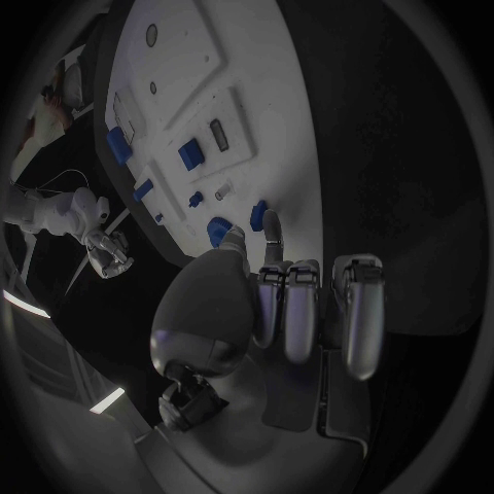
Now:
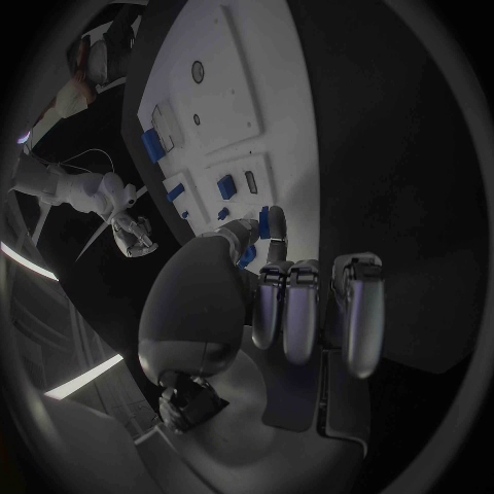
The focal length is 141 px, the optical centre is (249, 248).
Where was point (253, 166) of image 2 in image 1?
[218, 109]
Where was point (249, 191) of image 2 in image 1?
[219, 150]
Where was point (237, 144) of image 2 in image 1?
[198, 96]
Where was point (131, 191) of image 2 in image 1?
[103, 204]
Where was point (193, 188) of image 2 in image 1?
[162, 181]
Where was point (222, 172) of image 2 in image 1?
[185, 139]
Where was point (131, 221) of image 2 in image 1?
[103, 236]
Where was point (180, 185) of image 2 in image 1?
[148, 181]
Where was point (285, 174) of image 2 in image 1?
[261, 107]
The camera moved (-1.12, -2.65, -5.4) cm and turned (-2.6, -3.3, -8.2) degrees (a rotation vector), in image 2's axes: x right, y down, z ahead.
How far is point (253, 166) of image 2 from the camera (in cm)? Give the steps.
In image 1: (218, 109)
Lens distortion: too large to triangulate
Depth ≈ 14.5 cm
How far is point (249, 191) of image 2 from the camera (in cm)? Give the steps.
In image 1: (219, 150)
Lens distortion: too large to triangulate
Depth ≈ 17.4 cm
